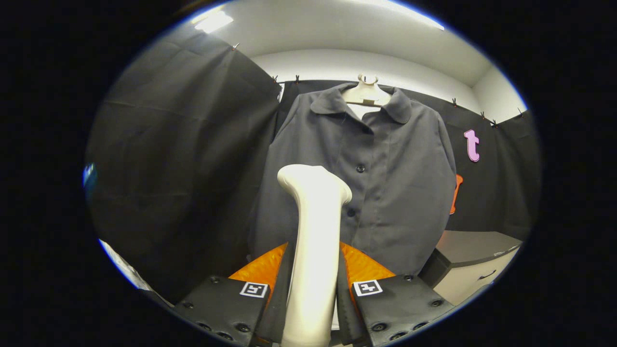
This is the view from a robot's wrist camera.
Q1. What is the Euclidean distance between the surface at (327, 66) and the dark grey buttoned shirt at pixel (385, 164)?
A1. 196.8 cm

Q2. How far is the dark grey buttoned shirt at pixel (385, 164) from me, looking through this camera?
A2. 29.7 cm

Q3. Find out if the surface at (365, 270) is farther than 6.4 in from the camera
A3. nope

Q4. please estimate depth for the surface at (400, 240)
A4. 26.6 cm

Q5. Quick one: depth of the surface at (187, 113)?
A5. 48.3 cm

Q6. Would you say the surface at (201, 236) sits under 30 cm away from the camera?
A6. nope

